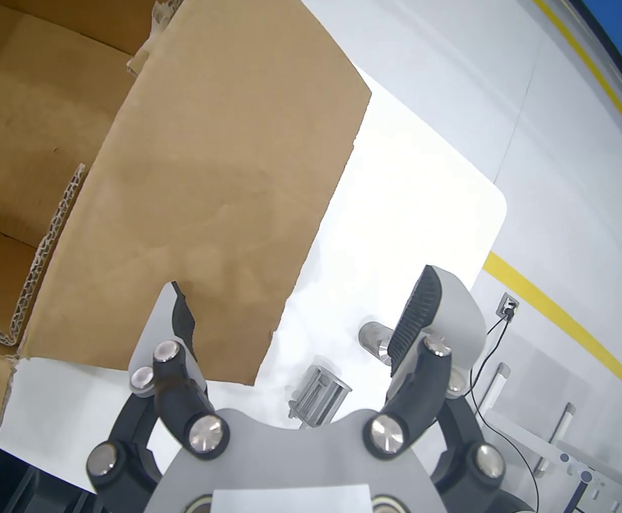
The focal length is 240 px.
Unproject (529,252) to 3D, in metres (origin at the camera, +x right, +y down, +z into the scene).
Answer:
(1.142, -0.016, 1.232)

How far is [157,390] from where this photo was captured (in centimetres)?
6.6

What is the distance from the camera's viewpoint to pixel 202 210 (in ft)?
0.430

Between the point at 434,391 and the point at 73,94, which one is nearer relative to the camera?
the point at 434,391

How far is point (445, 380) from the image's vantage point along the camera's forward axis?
0.071 metres

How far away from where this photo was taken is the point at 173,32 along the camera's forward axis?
10.3 cm

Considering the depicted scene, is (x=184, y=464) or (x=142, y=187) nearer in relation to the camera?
(x=184, y=464)

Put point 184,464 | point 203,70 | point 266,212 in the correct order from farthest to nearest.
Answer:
1. point 266,212
2. point 203,70
3. point 184,464

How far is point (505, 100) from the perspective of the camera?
3.903 ft

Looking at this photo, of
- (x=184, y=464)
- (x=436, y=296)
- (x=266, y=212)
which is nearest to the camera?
(x=184, y=464)

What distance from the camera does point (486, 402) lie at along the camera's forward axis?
1.101m

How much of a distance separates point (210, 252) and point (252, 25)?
0.409 feet

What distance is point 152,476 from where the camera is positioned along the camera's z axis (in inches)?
2.45

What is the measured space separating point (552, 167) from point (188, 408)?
6.345ft

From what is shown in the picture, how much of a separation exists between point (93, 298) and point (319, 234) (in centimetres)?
21.8

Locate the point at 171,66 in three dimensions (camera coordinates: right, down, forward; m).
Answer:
(-0.065, -0.088, 0.106)

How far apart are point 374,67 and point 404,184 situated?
95.7cm

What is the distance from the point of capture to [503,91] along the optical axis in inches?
46.74

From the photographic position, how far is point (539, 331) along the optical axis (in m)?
1.250

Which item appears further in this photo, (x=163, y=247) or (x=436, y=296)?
(x=163, y=247)

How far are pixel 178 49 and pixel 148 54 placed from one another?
0.050ft

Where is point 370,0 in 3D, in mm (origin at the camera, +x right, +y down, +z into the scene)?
(256, -1102, 970)

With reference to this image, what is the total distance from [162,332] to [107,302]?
58mm
